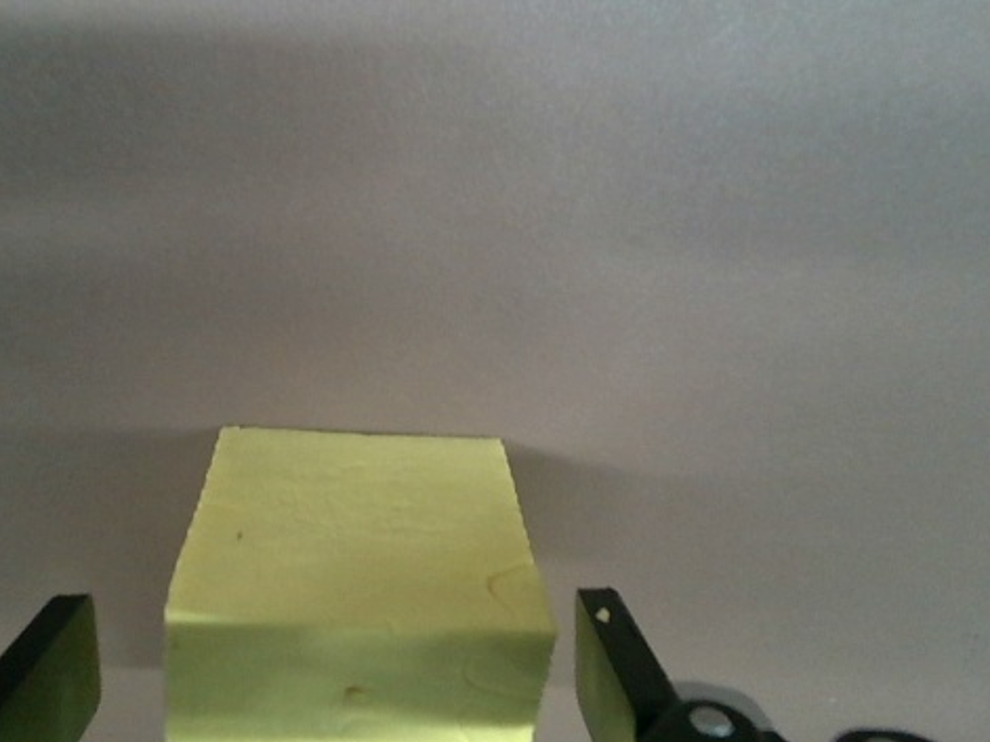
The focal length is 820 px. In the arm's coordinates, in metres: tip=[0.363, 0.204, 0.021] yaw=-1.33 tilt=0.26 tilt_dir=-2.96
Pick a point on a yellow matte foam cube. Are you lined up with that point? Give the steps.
Yellow matte foam cube: pixel (360, 629)
Going straight down, the gripper lands at: (338, 602)
Gap right in the picture ≈ 0.006 m
Gap up in the picture ≈ 0.021 m, after correcting for the viewing angle (in raw pixels, the point is below the landing spot)
Picture right, in the arm's axes = (cos(yaw), sin(yaw)) = (cos(-1.33), sin(-1.33)) = (0.238, -0.971)
Picture up, in the arm's axes = (-sin(yaw), cos(yaw)) = (0.971, 0.238)
Move = gap right · picture right + gap up · picture up = 0.006 · (0.238, -0.971) + 0.021 · (0.971, 0.238) = (0.022, -0.001) m
New position = tip + move = (0.363, 0.204) + (0.022, -0.001) = (0.385, 0.203) m
Distance to move = √(0.022² + (-0.001)²) = 0.022 m
Lined up (within 0.02 m)? 0.022 ≥ 0.02, so no
